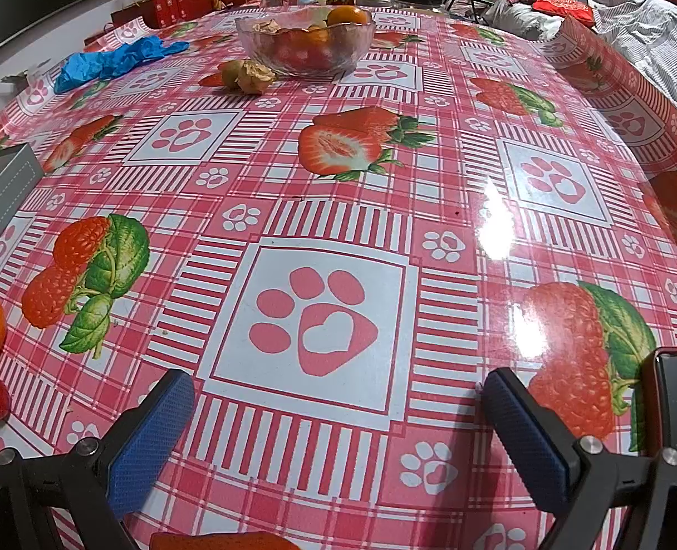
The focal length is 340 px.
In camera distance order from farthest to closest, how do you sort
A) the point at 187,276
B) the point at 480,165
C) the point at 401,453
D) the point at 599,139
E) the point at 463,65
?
the point at 463,65, the point at 599,139, the point at 480,165, the point at 187,276, the point at 401,453

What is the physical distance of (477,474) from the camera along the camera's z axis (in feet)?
0.31

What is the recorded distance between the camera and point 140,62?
0.35 metres

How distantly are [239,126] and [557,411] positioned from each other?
0.795 feet

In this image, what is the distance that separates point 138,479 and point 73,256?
0.14 m

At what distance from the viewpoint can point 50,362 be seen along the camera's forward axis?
113mm

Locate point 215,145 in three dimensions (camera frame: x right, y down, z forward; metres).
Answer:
(-0.079, -0.084, 0.201)

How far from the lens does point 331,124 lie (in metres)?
0.21

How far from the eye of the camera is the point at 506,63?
31.6cm

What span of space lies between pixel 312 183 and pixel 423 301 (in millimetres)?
86

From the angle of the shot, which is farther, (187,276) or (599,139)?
(599,139)

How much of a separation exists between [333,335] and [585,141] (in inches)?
10.50

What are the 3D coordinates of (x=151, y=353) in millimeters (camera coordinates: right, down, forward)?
(-75, 31, 119)

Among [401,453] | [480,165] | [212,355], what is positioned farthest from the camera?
[480,165]

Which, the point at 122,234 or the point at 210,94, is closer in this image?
the point at 122,234

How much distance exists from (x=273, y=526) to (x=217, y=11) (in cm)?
272.3

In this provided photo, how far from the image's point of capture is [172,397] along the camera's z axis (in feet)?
0.30

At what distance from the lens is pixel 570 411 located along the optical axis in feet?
0.34

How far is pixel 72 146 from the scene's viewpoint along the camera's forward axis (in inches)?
8.95

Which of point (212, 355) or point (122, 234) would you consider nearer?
point (212, 355)

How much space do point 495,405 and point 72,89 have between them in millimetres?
604

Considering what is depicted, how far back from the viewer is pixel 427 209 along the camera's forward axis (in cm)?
16.3

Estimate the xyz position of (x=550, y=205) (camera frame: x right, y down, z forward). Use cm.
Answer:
(12.2, -4.0, 16.8)
